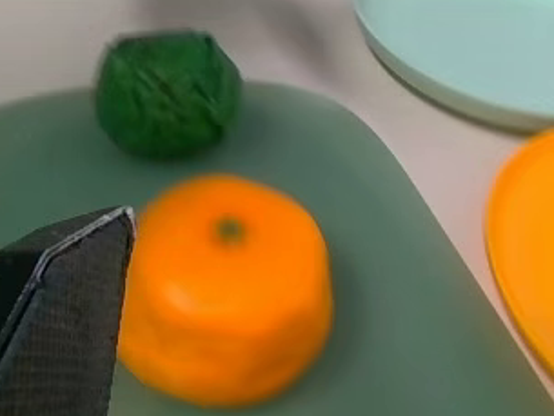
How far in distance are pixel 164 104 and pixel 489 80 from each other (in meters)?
0.205

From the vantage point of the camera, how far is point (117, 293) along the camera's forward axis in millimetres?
96

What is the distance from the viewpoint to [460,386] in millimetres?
260

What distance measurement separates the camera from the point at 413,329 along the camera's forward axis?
275 millimetres

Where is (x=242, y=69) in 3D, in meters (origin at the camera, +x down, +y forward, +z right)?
(-0.072, 0.374, -0.018)

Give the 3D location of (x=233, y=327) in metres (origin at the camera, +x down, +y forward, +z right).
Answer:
(0.034, 0.207, -0.012)

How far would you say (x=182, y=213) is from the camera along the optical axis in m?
0.226

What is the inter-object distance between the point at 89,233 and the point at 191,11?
338mm

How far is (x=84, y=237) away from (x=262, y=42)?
323 millimetres

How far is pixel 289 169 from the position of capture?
327 mm

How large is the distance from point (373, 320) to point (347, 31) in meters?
0.205

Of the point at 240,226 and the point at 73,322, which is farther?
the point at 240,226

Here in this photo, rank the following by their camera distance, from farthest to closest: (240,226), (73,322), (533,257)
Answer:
(533,257), (240,226), (73,322)

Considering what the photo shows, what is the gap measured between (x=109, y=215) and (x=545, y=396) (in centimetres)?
21.7

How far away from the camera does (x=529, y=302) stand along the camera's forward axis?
11.27 inches

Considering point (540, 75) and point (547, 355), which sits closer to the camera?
point (547, 355)

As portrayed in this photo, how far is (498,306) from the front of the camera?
11.38 inches

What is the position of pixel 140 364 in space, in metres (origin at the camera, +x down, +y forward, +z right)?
(0.046, 0.214, -0.040)

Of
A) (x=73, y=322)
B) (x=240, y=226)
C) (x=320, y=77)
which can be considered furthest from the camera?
(x=320, y=77)

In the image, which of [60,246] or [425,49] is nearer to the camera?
[60,246]

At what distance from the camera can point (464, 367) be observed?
26.6cm

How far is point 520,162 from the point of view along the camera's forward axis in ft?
1.104

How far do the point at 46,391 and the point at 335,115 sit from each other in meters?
0.298
